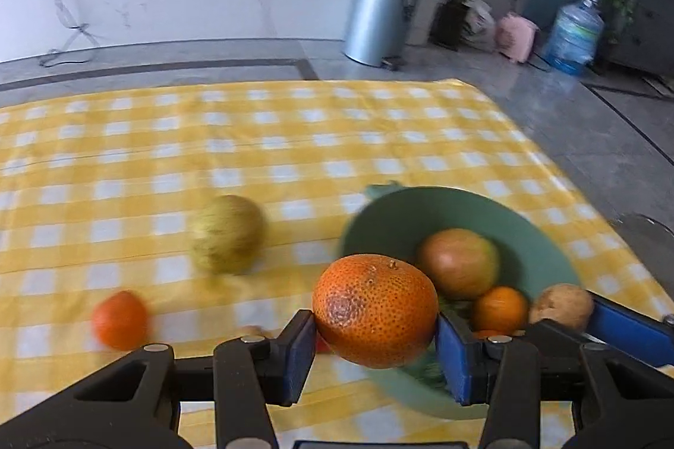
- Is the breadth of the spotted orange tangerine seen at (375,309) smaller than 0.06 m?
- Yes.
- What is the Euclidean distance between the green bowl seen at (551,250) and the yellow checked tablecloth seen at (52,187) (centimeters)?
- 48.0 cm.
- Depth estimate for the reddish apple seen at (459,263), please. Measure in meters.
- 0.340 m.
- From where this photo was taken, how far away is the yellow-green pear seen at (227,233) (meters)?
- 0.313 m.
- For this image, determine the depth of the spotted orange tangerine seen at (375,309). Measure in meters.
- 0.135 m.
